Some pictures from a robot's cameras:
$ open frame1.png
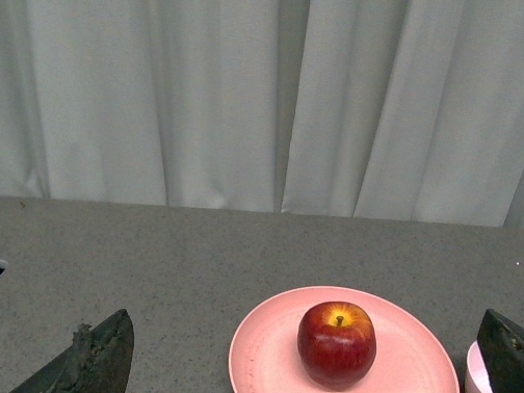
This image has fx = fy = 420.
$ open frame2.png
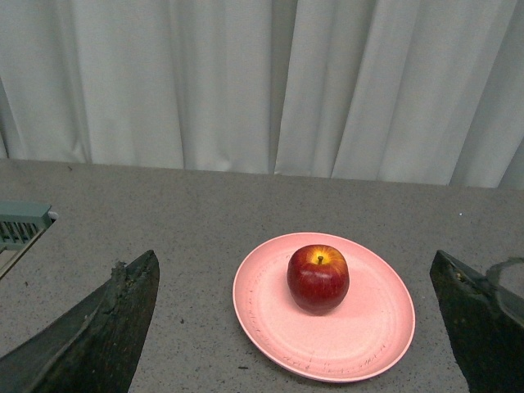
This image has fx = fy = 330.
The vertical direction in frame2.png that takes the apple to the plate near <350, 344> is down.
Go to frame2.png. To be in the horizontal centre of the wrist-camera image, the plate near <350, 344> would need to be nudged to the left.
